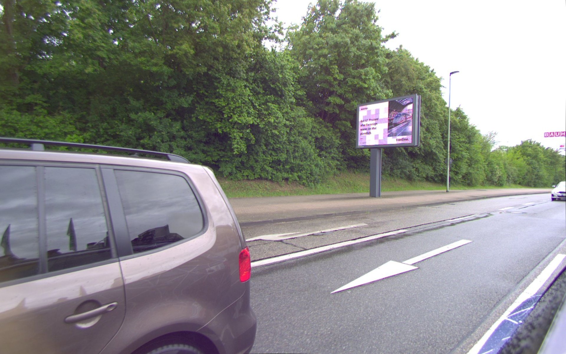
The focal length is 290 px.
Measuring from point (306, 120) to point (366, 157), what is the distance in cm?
918

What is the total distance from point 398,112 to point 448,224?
9216 millimetres

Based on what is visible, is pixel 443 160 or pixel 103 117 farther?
pixel 443 160

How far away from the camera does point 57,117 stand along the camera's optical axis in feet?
41.6

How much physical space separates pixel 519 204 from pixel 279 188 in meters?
14.0

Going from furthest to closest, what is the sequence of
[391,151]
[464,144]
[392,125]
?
[464,144]
[391,151]
[392,125]

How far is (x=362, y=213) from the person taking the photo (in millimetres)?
11620

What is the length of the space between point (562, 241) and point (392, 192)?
48.5ft

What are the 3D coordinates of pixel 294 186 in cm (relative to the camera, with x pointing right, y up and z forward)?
(107, -86, 1979)

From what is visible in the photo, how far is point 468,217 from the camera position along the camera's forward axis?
10950 millimetres

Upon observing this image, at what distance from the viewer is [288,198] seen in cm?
1465

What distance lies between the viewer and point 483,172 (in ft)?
134

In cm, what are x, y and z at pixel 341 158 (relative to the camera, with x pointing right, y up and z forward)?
(511, 116, 2413)

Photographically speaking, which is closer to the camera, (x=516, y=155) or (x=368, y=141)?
(x=368, y=141)

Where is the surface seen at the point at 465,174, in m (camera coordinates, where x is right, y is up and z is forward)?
(25.45, -0.10, 39.89)

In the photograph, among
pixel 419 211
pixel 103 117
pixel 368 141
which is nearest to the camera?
pixel 419 211

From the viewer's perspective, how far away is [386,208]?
13.1m

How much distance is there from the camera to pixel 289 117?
18589 millimetres

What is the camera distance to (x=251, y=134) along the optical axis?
15.2 m

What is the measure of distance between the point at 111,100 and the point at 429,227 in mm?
14123

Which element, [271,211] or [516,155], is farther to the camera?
[516,155]

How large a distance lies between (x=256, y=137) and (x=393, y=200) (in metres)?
8.64

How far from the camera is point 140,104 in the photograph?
1355 cm
